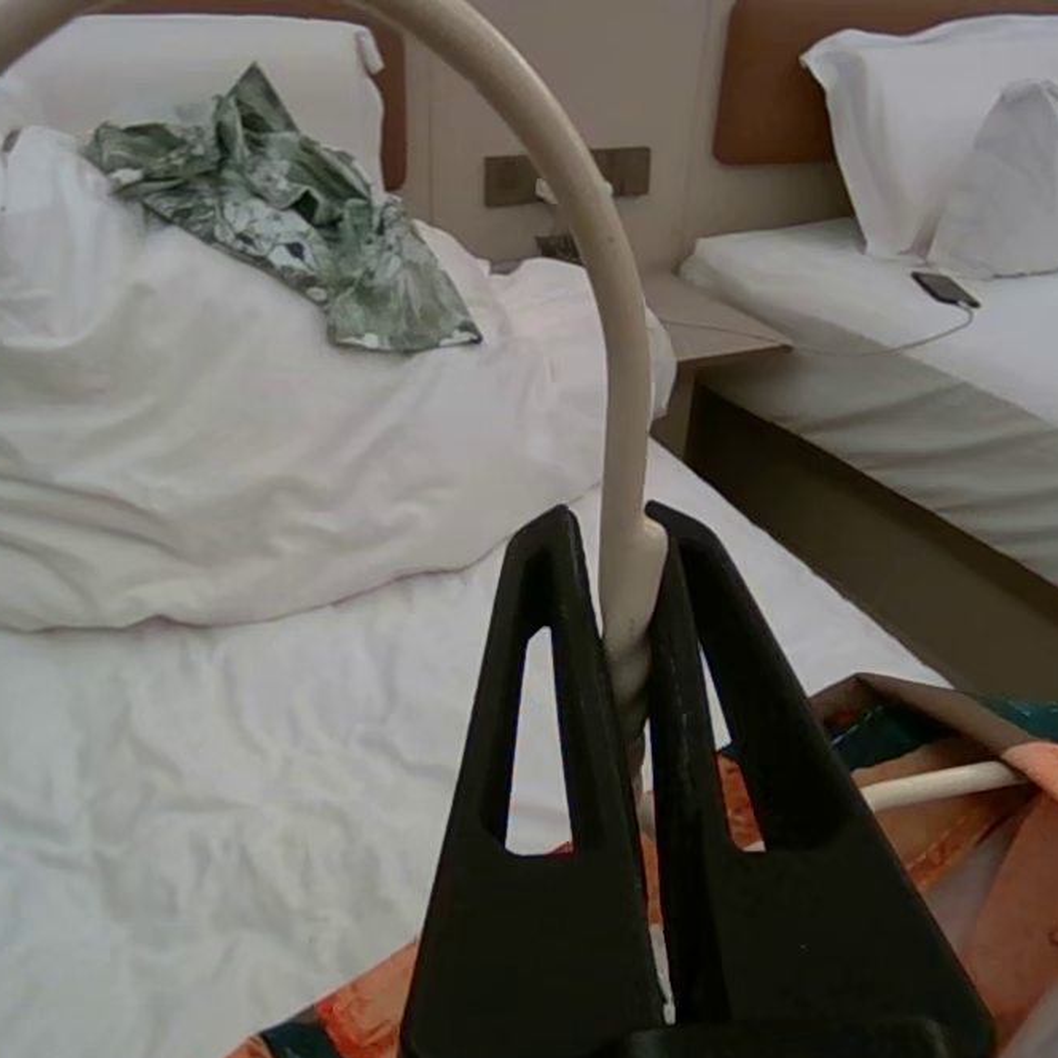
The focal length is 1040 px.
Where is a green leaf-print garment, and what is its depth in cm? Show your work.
Location: (293, 209)
Edges: (173, 116), (419, 353)
Size in the image = sqrt((419 - 173)^2 + (353 - 116)^2) = 342 px
Physical size ≈ 32.8 cm
Depth = focal length * physical size / size in the image = 1040 * 32.8 / 342 = 99.7 cm
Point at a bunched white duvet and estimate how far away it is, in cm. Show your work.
Location: (58, 432)
Edges: (41, 629), (136, 208)
Size in the image = sqrt((136 - 41)^2 + (629 - 208)^2) = 432 px
Physical size ≈ 38.2 cm
Depth = focal length * physical size / size in the image = 1040 * 38.2 / 432 = 92.0 cm
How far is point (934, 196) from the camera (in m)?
1.91
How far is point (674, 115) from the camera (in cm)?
194.2
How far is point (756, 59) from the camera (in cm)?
193.3
